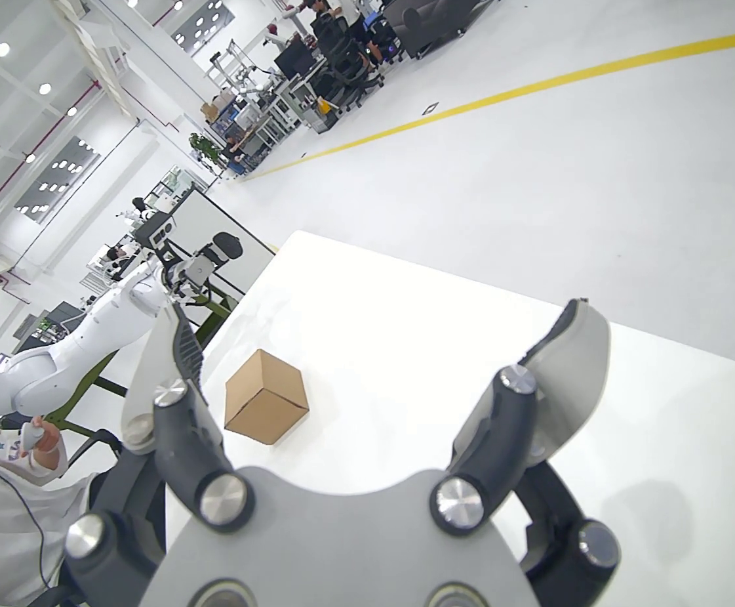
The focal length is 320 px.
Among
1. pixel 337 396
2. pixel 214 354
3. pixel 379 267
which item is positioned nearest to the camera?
pixel 337 396

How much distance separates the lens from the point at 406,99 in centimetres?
281.8

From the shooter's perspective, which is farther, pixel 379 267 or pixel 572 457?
pixel 379 267

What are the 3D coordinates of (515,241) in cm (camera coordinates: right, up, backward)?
(56.1, 24.2, -117.8)

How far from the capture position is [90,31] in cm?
360.3

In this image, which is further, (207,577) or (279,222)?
(279,222)

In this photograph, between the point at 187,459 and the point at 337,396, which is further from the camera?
the point at 337,396

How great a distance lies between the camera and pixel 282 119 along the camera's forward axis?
4.815 metres

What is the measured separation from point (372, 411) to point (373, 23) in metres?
4.713

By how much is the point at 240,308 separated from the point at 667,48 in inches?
79.21

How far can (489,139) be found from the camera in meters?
1.657

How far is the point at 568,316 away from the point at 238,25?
7297mm

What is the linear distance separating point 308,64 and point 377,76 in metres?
0.928

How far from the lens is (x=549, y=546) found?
0.071 metres

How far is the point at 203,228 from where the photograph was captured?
170.0cm

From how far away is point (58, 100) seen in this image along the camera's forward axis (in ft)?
15.667

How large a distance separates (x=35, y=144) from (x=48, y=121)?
1.528ft

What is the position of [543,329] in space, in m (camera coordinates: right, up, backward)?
(0.161, -0.023, -0.289)

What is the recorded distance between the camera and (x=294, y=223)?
2816 millimetres

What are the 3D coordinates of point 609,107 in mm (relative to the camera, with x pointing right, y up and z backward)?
(1024, 824, -1216)

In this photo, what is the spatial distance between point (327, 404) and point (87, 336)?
546 millimetres

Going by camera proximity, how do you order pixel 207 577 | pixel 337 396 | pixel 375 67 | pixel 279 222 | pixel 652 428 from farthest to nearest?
pixel 375 67 → pixel 279 222 → pixel 337 396 → pixel 652 428 → pixel 207 577

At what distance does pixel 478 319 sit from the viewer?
344mm
